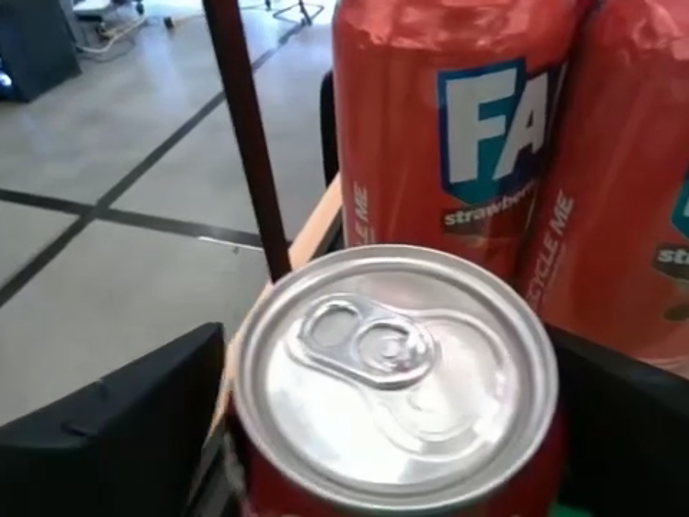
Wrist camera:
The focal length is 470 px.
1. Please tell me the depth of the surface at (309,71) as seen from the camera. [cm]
Roughly 247.3 centimeters
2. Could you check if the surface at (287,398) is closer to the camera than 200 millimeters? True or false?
True
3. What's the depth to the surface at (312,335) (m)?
Roughly 0.092 meters
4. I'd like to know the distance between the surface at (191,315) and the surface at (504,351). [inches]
Roughly 49.2 inches
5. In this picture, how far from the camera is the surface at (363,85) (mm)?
Roughly 127 millimeters
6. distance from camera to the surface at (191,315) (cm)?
Roughly 124.9 centimeters
